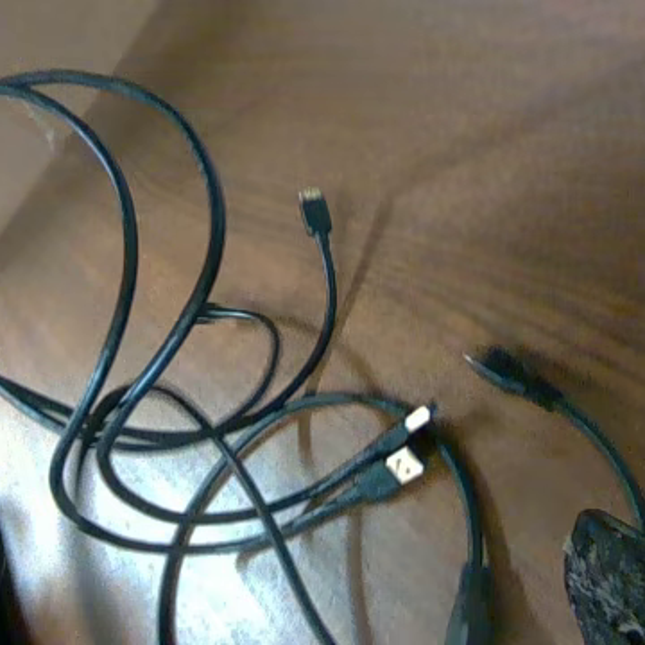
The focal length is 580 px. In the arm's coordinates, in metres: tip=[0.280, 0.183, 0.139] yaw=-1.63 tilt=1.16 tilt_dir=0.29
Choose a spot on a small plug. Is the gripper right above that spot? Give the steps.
Small plug: at (498, 366)
Going straight down, the gripper lands at: (569, 633)
Offset right in the image ~ -0.002 m
Offset up in the image ~ 0.102 m
Image right, in the arm's axes = (cos(yaw), sin(yaw)) = (cos(-1.63), sin(-1.63)) = (-0.059, -0.998)
Image up, in the arm's axes = (-sin(yaw), cos(yaw)) = (0.998, -0.059)
Move = offset right * image right + offset up * image up = -0.002 * (-0.059, -0.998) + 0.102 * (0.998, -0.059) = (0.102, -0.004) m
Goal = tip + move = (0.280, 0.183) + (0.102, -0.004) = (0.382, 0.179) m
Length of the move = sqrt(0.102**2 + (-0.004)**2) = 0.102 m
Lined up (within 0.02 m)? 0.102 >= 0.02, so no
